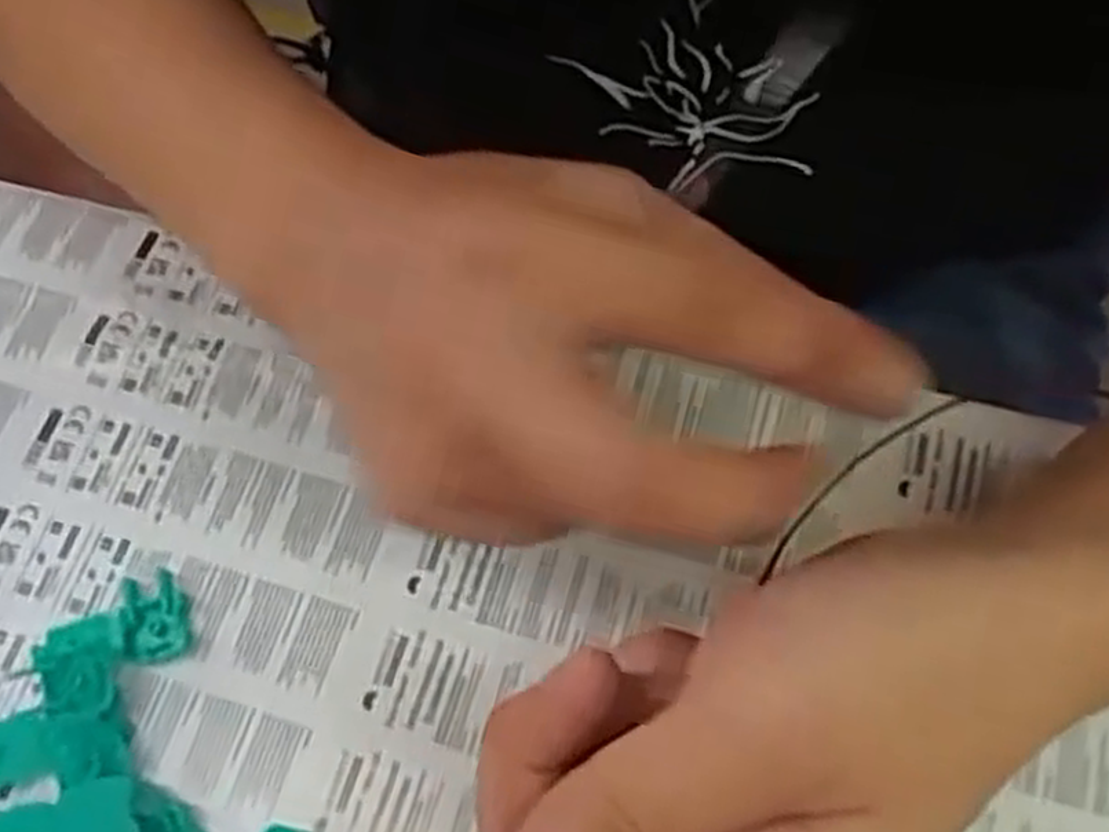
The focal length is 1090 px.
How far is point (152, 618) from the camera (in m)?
0.316
